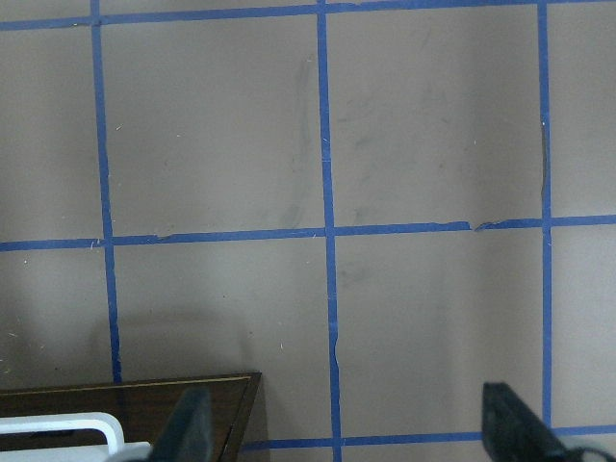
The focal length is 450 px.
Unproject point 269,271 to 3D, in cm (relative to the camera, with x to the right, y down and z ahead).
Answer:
(-4.3, 4.3, 49.4)

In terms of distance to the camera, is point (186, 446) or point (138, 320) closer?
point (186, 446)

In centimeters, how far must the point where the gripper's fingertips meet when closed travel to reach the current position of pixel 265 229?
34.1

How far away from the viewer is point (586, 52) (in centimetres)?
47.6

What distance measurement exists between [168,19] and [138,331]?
34.1 cm

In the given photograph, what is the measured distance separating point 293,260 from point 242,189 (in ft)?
0.31

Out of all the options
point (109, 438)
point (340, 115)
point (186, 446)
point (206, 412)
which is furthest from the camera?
point (340, 115)

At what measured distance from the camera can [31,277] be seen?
19.46 inches

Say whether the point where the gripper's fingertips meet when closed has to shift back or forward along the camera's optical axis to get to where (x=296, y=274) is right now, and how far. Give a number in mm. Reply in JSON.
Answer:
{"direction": "forward", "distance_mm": 333}

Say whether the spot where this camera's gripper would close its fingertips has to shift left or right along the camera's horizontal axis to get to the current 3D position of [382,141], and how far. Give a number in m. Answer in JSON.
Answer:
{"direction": "right", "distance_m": 0.067}

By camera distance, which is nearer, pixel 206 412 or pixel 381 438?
pixel 206 412

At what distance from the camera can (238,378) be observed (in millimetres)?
490

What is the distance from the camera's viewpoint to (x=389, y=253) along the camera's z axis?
0.49 m

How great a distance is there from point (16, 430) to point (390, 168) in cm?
40.7

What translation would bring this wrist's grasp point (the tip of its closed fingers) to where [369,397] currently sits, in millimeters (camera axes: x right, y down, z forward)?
(55, 127, 342)

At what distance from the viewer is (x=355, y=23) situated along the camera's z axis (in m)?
0.47

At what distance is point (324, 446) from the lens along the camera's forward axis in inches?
19.91

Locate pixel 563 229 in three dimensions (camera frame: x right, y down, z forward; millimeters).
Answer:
(279, -4, 489)

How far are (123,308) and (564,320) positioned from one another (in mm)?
491

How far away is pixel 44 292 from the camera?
49.5cm

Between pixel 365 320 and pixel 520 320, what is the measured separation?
0.17 metres

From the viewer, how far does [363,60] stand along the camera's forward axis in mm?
477

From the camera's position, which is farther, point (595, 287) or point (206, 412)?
point (595, 287)

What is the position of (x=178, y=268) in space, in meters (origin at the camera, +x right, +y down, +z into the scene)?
(-0.144, 0.039, 0.493)

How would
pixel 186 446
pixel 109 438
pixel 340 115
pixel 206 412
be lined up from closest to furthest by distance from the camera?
pixel 186 446
pixel 206 412
pixel 109 438
pixel 340 115

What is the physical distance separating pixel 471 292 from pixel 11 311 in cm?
51.3

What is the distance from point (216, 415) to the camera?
1.343 ft
